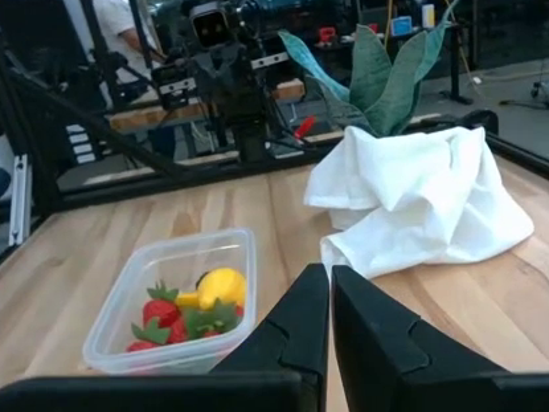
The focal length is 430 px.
How far is the yellow lemon at (222, 288) located from pixel (44, 16), in m? I get 3.369 m.
closer to camera: pixel (44, 16) or pixel (478, 168)? Closer: pixel (478, 168)
Depth-wise, the yellow lemon at (222, 288) or pixel (525, 187): which comes first? The yellow lemon at (222, 288) sits closer.
Estimate, in the real 3D scene, the distance from pixel (525, 187) to pixel (122, 178). Measure in m. They're about 0.635 m apart.
I need the depth offset of pixel (365, 146) relative to pixel (290, 305), please. Measure in m. Pixel (365, 146) sits 0.335 m further back.
In this picture, how far from the camera is pixel (98, 211), in m? Approximately 0.709 m.
